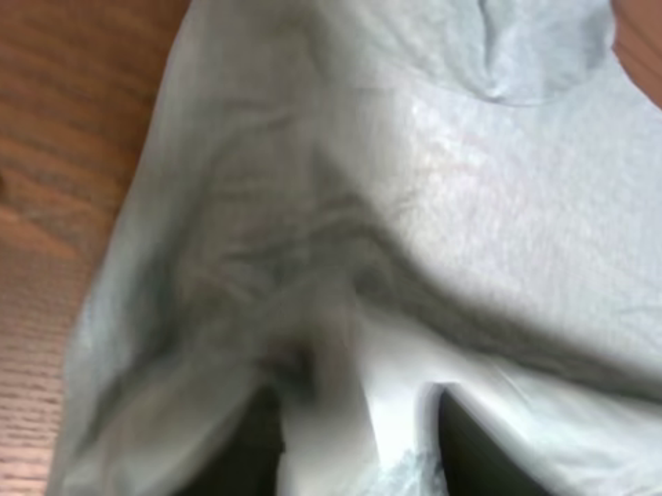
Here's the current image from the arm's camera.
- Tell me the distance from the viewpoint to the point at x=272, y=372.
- 0.191 meters
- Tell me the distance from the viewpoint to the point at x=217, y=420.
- 0.182 meters
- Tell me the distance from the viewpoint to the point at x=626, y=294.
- 0.269 meters
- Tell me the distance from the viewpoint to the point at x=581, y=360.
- 0.253 meters
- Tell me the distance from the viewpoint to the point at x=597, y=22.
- 0.258 meters
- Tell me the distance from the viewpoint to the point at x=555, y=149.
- 0.246 meters
